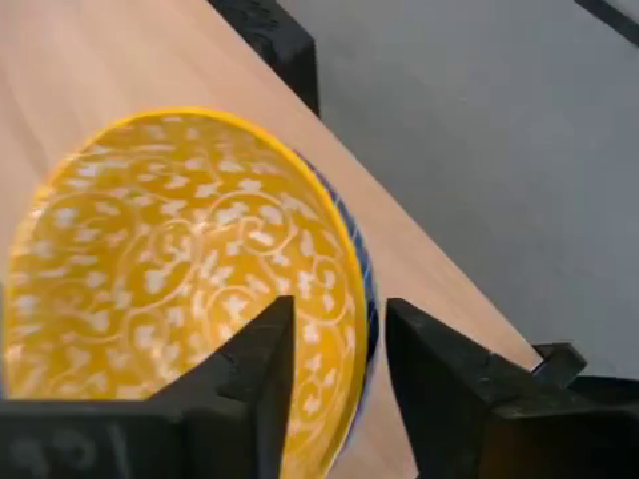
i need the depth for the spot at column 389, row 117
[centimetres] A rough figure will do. 126
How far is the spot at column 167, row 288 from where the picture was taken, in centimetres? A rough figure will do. 17
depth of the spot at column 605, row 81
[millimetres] 1277
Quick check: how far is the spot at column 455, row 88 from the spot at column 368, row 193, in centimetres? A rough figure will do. 118
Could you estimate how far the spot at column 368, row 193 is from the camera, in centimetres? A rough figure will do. 24
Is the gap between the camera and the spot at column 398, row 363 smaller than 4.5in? Yes
